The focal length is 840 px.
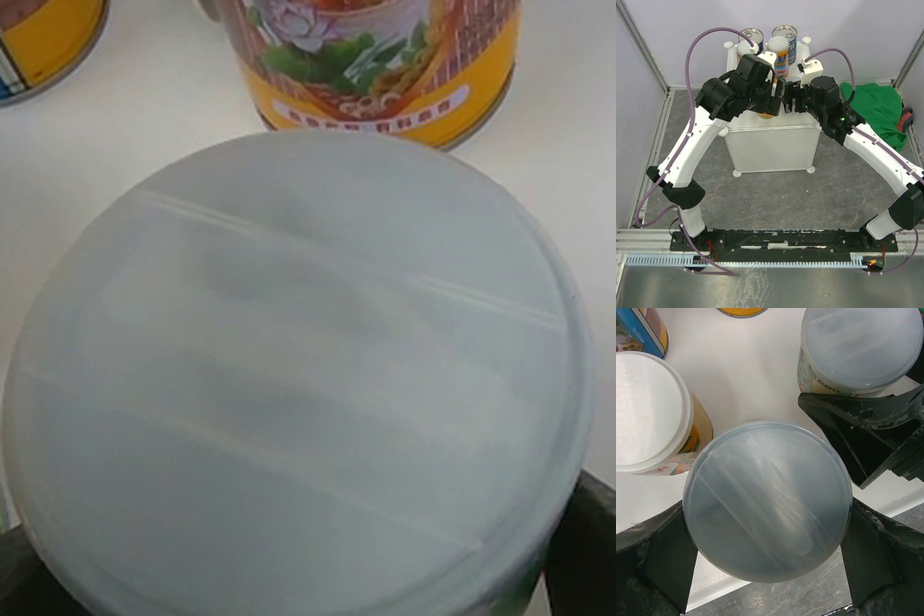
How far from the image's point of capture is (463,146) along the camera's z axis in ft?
0.617

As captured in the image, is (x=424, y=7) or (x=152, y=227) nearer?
(x=152, y=227)

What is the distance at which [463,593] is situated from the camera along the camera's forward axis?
0.078m

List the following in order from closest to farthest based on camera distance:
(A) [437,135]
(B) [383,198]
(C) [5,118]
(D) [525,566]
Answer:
(D) [525,566] → (B) [383,198] → (A) [437,135] → (C) [5,118]

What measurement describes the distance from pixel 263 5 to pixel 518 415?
0.101m

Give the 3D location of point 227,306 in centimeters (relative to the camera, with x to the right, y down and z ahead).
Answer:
(-0.9, 0.0, 9.9)

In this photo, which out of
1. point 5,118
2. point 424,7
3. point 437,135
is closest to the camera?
point 424,7

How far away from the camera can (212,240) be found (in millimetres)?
105

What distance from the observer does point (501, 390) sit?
8.8 cm

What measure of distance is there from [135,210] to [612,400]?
0.308 ft

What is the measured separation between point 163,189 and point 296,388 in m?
0.035

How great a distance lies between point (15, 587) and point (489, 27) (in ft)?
0.445

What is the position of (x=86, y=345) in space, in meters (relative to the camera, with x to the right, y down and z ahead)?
(-0.026, 0.005, 0.099)

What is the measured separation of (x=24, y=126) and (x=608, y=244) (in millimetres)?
141

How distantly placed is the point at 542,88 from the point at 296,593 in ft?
0.482

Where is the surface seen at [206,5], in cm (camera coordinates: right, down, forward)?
(-2.3, -6.8, 19.7)

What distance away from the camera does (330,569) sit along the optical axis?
0.263ft

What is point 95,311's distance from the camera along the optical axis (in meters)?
0.101

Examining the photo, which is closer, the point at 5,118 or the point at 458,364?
the point at 458,364

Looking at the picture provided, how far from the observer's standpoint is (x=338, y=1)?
0.149 m

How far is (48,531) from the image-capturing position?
87mm

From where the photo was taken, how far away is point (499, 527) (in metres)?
0.080
